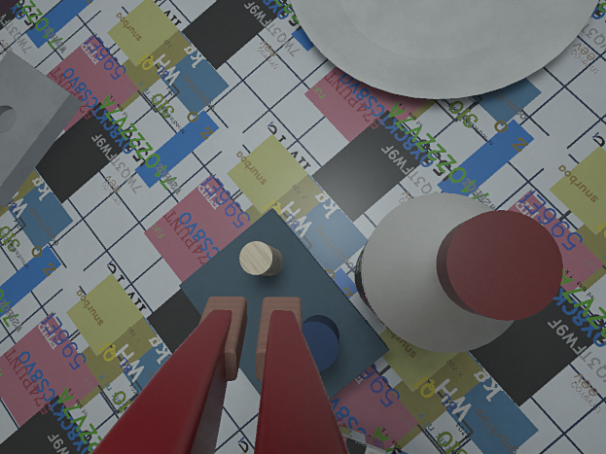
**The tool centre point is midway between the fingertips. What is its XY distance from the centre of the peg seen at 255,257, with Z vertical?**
~38 mm

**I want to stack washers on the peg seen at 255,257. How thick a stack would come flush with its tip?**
~48 mm

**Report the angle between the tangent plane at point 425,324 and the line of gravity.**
~26°

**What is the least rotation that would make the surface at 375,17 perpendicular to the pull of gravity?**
~0°

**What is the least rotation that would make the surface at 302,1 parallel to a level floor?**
~25°

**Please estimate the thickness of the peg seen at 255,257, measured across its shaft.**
~21 mm

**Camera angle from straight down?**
~9°

